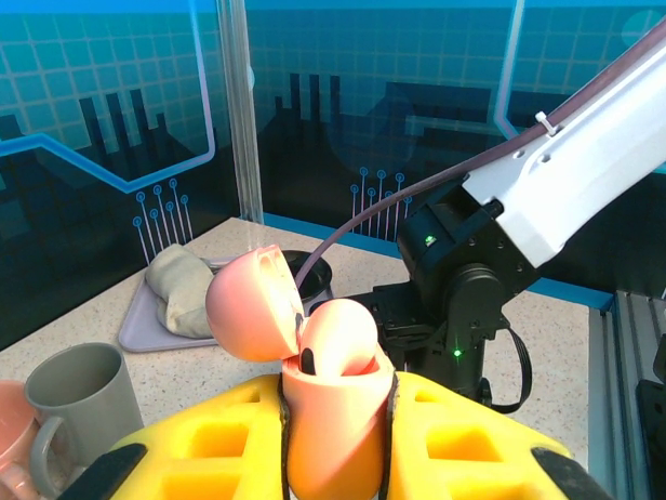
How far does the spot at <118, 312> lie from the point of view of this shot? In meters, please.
0.637 m
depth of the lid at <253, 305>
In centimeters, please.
7.3 cm
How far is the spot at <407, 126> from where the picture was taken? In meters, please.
0.730 m
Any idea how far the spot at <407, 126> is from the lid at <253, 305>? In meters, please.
0.709 m
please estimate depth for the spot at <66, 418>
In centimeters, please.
34.9 cm
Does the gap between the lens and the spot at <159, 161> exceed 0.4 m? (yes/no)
yes
